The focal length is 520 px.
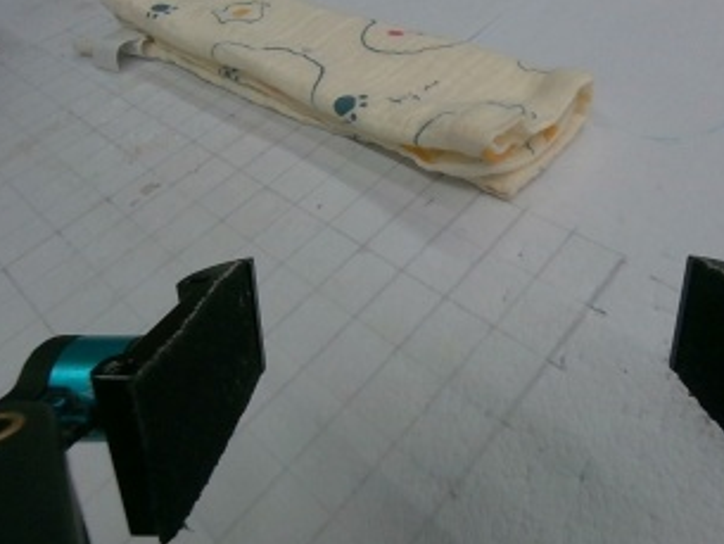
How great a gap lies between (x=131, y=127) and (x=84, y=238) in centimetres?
7.7

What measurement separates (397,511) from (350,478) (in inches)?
0.61

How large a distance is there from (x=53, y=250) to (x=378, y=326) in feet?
0.48

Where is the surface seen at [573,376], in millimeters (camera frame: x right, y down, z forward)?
(61, 30, 143)

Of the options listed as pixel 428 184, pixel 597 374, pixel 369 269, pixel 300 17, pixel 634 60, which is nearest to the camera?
pixel 597 374

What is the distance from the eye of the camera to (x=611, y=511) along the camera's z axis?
120 mm

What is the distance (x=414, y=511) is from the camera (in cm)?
13.1

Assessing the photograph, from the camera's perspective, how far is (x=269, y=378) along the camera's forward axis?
164 millimetres

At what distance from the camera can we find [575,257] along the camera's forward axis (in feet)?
0.55

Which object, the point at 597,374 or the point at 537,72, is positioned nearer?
the point at 597,374

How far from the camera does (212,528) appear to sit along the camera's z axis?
0.14 metres

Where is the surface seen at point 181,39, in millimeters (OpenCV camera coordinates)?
(-94, -122, 278)

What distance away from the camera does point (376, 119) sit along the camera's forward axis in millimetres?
201

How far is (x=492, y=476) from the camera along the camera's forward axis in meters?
0.13

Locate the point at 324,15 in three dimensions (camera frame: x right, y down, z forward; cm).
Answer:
(-1.9, -13.3, 26.8)

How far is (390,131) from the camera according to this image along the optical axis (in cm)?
19.6

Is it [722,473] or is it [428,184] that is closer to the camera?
[722,473]

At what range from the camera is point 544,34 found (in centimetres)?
25.7

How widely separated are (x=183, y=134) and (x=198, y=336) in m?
0.20

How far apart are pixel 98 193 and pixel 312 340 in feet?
0.45

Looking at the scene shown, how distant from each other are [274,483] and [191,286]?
75 millimetres

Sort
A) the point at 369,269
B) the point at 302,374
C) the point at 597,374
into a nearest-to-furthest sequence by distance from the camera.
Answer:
1. the point at 597,374
2. the point at 302,374
3. the point at 369,269
